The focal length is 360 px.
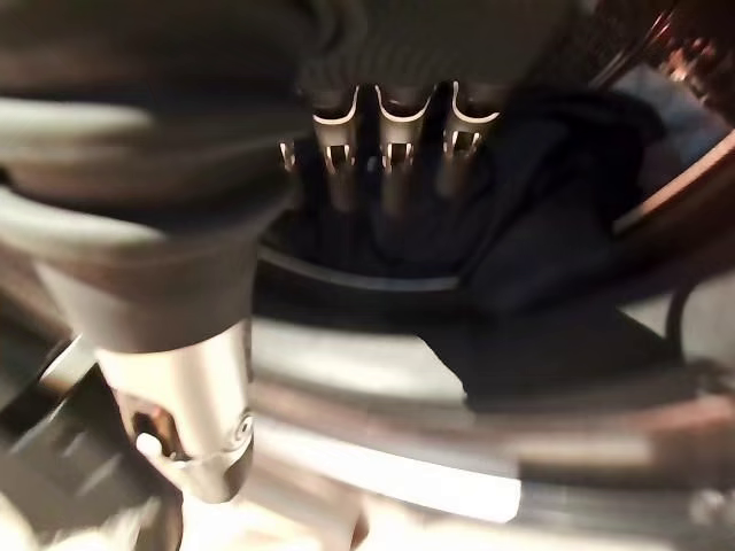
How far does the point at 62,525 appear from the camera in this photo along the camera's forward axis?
0.143 metres

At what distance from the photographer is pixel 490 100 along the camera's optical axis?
10.8 cm

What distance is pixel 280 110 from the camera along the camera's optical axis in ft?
0.181

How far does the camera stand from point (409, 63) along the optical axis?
0.075 m

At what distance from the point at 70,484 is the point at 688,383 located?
0.810ft

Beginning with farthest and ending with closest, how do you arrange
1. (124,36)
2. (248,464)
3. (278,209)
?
(248,464) > (278,209) > (124,36)

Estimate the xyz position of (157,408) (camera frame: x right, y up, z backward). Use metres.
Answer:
(-0.038, -0.023, -0.072)

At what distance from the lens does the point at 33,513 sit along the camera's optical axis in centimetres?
13.9

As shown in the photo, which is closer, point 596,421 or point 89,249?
point 89,249

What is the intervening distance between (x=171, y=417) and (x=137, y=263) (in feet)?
0.117

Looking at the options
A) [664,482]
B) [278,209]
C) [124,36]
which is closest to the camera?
[124,36]

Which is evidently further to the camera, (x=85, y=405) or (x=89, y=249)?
(x=85, y=405)

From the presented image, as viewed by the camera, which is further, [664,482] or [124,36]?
[664,482]

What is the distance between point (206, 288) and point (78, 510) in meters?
0.149

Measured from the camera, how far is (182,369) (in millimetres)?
68

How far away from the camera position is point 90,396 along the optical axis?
0.488ft

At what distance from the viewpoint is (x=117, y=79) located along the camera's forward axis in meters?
0.043

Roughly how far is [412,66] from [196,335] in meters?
0.069

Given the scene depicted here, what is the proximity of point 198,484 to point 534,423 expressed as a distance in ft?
0.447

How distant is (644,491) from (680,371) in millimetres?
50

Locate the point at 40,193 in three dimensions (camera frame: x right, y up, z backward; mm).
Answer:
(-42, 13, -49)

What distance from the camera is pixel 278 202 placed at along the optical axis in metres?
0.063

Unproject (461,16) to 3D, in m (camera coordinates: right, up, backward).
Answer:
(0.019, 0.048, -0.064)
